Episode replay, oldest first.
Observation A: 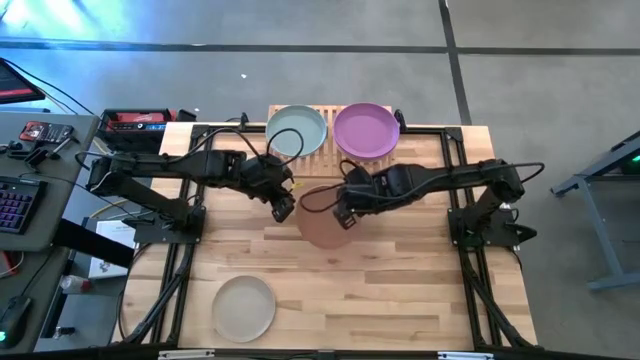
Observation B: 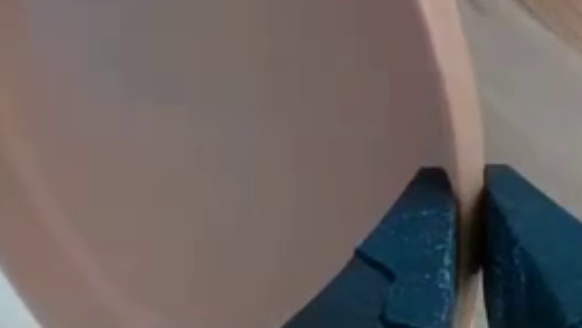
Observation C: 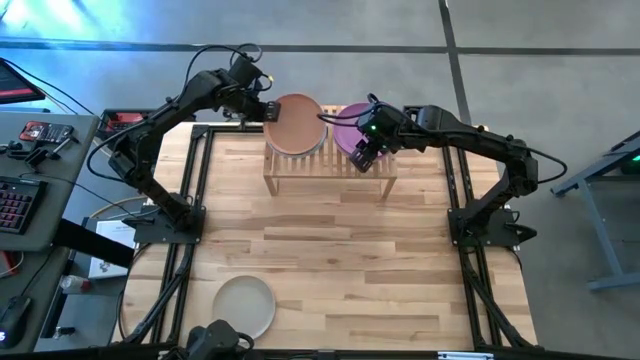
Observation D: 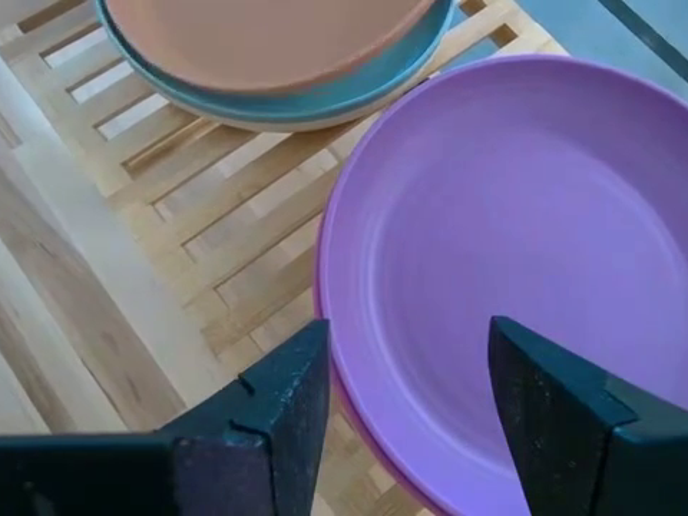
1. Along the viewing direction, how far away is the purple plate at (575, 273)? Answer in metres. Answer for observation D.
About 0.194 m
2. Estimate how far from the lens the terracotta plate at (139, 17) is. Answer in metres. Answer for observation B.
About 0.156 m
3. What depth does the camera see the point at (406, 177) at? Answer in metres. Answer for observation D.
About 0.193 m
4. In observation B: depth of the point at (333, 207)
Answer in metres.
About 0.138 m
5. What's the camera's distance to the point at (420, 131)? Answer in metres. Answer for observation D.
About 0.194 m
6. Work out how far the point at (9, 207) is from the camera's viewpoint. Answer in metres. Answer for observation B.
About 0.200 m
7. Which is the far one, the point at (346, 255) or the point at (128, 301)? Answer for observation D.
The point at (128, 301)
